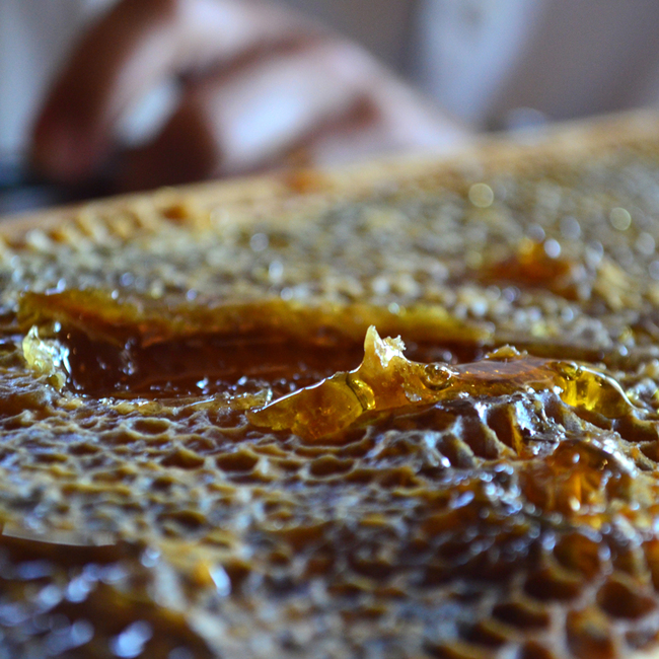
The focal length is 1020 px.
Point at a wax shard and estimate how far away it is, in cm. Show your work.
Position in the image: (433, 386)
Edges: (247, 414), (609, 377)
Span in pixels = √((609 − 247)² + (414 − 377)²) = 364 px
Actual span ≈ 3.9 cm
Distance = focal length × actual span / span in pixels = 1020 × 3.9 / 364 = 10.9 cm
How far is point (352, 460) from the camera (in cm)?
10.5
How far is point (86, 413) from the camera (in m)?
0.11
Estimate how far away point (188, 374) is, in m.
0.12
